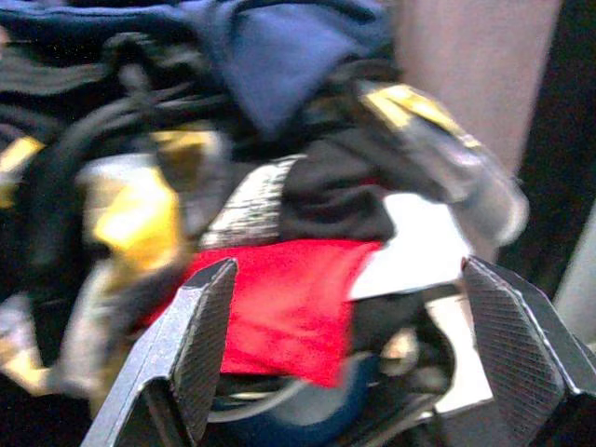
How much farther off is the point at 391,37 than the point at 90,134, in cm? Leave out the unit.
9.1

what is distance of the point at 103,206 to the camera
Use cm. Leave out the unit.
17.8

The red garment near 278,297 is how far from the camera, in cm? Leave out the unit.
18.4

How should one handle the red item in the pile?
Pinch a fold and lift gently.

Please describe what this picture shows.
The picture shows a blurry, cluttered pile of fabric-like items in dark, blue, red, white and yellow tones, with two dark gripper fingers in the foreground.

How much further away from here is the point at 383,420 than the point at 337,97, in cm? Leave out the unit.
20.4

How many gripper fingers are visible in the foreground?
There are two gripper fingers visible.

